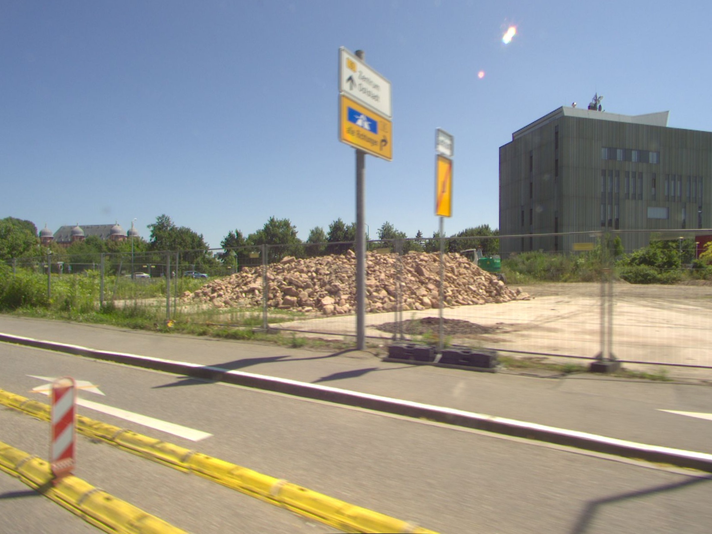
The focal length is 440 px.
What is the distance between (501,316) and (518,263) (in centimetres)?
4112

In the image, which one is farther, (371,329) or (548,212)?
(548,212)

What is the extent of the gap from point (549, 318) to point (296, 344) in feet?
27.9

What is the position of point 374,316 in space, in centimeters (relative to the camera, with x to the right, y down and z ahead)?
(61, 154, 1413)

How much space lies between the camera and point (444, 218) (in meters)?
6.85

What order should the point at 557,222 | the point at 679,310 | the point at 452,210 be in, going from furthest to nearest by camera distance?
the point at 557,222, the point at 679,310, the point at 452,210

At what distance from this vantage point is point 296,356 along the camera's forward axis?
309 inches

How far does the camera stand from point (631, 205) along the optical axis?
67226mm

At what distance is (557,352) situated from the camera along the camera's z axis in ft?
26.0

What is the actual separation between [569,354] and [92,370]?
833 cm

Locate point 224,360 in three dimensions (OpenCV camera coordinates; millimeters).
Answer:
(-2269, 1545, 7621)

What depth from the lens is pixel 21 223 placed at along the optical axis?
3663cm

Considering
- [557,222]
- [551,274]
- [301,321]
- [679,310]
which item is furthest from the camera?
[557,222]

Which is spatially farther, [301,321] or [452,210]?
[301,321]

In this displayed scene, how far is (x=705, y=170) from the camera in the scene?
232 ft

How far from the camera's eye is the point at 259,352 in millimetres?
8233

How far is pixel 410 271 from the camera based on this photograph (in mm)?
19089

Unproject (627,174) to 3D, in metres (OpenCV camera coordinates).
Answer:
(42.75, -14.02, 67.07)

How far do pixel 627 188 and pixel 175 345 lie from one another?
248 feet

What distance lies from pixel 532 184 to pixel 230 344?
71.6 m

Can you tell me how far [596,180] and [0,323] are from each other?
2839 inches

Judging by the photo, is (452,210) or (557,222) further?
(557,222)

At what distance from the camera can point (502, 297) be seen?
66.2 ft
